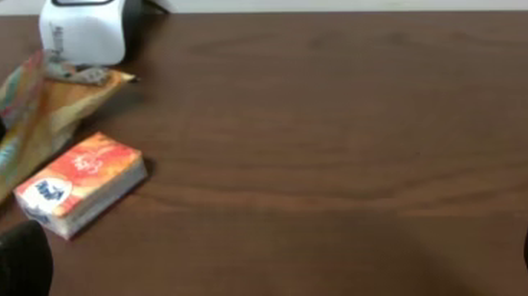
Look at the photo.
By how much should the gripper move forward to bring its tips level with the white barcode scanner in centimeters? Roughly is fine. Leave out the unit.
39

What's the depth of the small orange box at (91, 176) in this frame in centimeters? Roughly is fine. Leave out the unit.
31

How far across, left or right, is the small orange box from the jaws in centimeters? Roughly is fine. Leave out the unit. Use signs: + is right.
-13

Is the gripper to the left of the white barcode scanner in the image? True or false?
false

